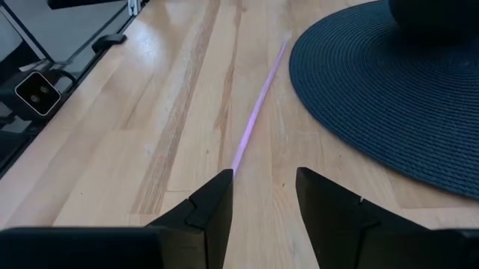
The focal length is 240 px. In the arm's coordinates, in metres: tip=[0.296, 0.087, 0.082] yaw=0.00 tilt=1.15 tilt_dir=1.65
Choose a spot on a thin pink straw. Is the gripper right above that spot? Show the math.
Thin pink straw: at (242, 146)
Spot straight below the gripper: (275, 248)
Error right in the image ≈ -0.023 m
Error up in the image ≈ 0.096 m
Image right, in the arm's axes = (cos(yaw), sin(yaw)) = (cos(0.00), sin(0.00)) = (1.000, 0.000)
Image up, in the arm's axes = (-sin(yaw), cos(yaw)) = (0.000, 1.000)
Move = error right × image right + error up × image up = -0.023 × (1.000, 0.000) + 0.096 × (0.000, 1.000) = (-0.023, 0.096) m
New position = tip + move = (0.296, 0.087) + (-0.023, 0.096) = (0.273, 0.183) m
Distance to move = √((-0.023)² + 0.096²) = 0.099 m
Lined up (within 0.02 m)? 0.099 ≥ 0.02, so no
